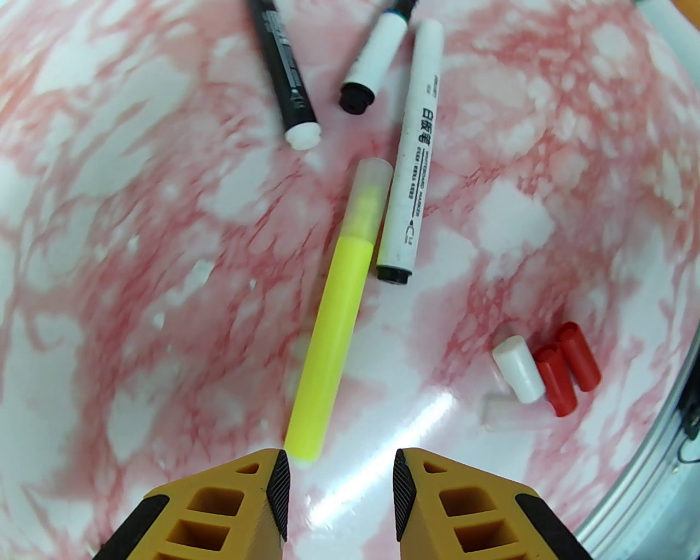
Query: If the wrist rolled 180 degrees so the camera is upside down, would the white cap at (x=514, y=359) show up to the right or left of the pale translucent cap at (x=363, y=213)? Format: JSON
Result: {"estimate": "left"}
Query: Which way, rightward or leftward in the camera's view, must the pale translucent cap at (x=363, y=213) be slid to knock into the white cap at (x=514, y=359)? Format: JSON
Result: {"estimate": "rightward"}
